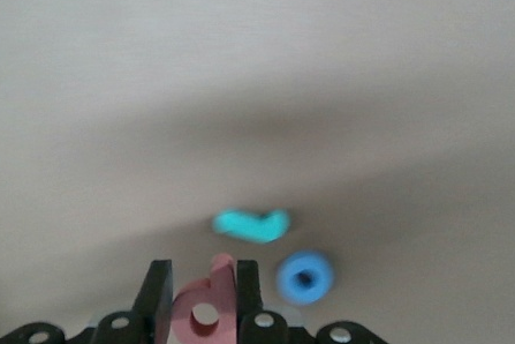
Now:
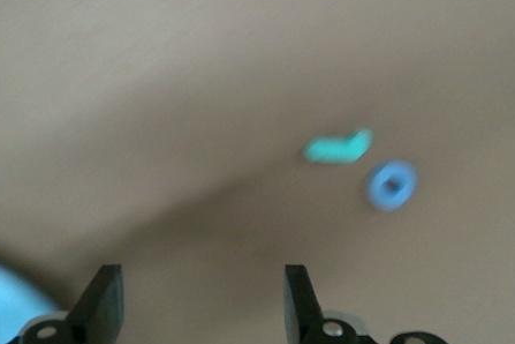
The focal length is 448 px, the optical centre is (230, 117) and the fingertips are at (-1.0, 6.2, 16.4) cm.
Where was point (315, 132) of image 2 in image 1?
[231, 201]
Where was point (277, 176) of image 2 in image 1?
[179, 238]
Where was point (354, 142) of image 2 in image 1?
[270, 222]
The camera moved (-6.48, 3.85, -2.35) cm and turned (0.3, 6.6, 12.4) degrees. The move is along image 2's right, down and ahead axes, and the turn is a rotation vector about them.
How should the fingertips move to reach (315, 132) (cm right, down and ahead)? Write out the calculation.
Same point in image 1: (231, 201)
Lens distortion: small
With the camera's turn undone = (231, 201) rotated by (-0.3, -6.6, -12.4) degrees = (198, 207)
Shift in x = 198 - 315 = -117 px
Pixels from centre = 198 - 230 = -32 px
Depth = (focal length × move right - pixels from centre × move ahead) / shift = (448 × (-6.48) - (-32) × (-2.35)) / (-117) = (-2903.04 - 75.2) / (-117) = -2978.24 / (-117) = 25.5 cm
Right of the camera = (x - centre x) × depth / focal length = (315 - 230) × 25.5 / 448 = 4.8 cm
Down from the camera = (y - centre y) × depth / focal length = (132 - 117) × 25.5 / 448 = 0.9 cm
Offset = (right, down, depth) - fingertips = (4.8, 0.9, 25.5) - (-1.0, 6.2, 16.4) = (5.8, -5.3, 9.1) cm
Is that point where the fingertips would close? no
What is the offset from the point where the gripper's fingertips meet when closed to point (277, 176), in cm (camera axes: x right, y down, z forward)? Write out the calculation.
Same point in image 1: (179, 238)
Lens distortion: small
With the camera's turn undone = (179, 238) rotated by (-0.3, -6.6, -12.4) degrees = (154, 256)
Shift in x = 154 - 277 = -123 px
Pixels from centre = 154 - 230 = -76 px
Depth = (focal length × move right - pixels from centre × move ahead) / shift = (448 × (-6.48) - (-76) × (-2.35)) / (-123) = (-2903.04 - 178.6) / (-123) = -3081.64 / (-123) = 25.1 cm
Right of the camera = (x - centre x) × depth / focal length = (277 - 230) × 25.1 / 448 = 2.6 cm
Down from the camera = (y - centre y) × depth / focal length = (176 - 117) × 25.1 / 448 = 3.3 cm
Offset = (right, down, depth) - fingertips = (2.6, 3.3, 25.1) - (-1.0, 6.2, 16.4) = (3.6, -2.9, 8.7) cm
Is that point where the fingertips would close? no
